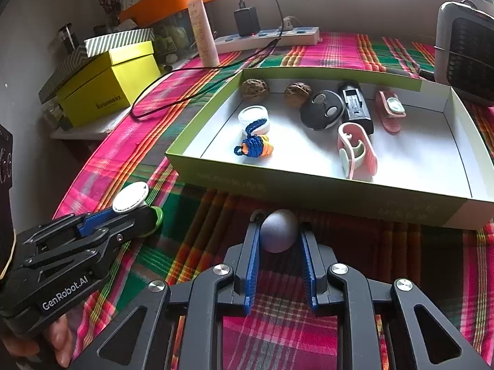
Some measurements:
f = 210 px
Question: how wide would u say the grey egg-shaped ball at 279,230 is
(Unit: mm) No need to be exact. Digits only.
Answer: 21

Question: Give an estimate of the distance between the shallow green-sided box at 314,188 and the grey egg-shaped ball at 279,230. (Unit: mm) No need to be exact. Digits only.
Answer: 30

